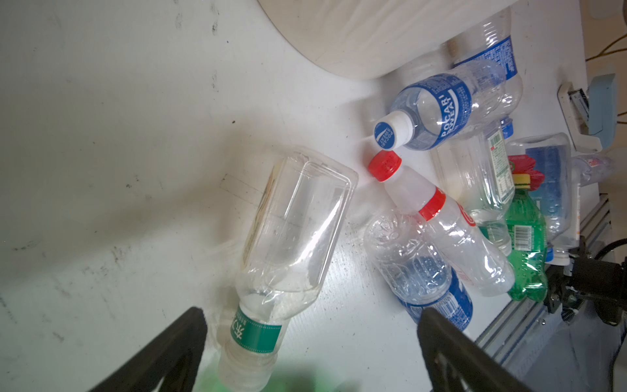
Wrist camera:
Q: If depth is the z coordinate along the optical axis, pointing away from the lens, is the depth of the Pocari Sweat bottle near (456, 98) higher than that of the green bottle near (525, 221)?
A: no
Q: If you ran a tape measure from the lens to each object, which of the Pocari Sweat bottle near (456, 98) or the green bottle near (525, 221) would give the larger reading?
A: the green bottle
Q: Hand placement for shoving the Pocari Sweat bottle near (456, 98) away from the gripper: left or right side of it, from the camera's view?
A: left
Q: Moving sideways at a steady speed, the labelled bottle near (477, 260) would exit the picture quickest by heading which way, right or left?
A: right
Q: Cropping in from just one edge, from which edge, bottom or top, would the labelled bottle near (477, 260) survive longer than the Pocari Sweat bottle near (456, 98)?
A: top
Q: If the hand sits mid-frame, which side of it, left or right, has more room to spare because of the Pocari Sweat bottle near (456, 98)?
A: left
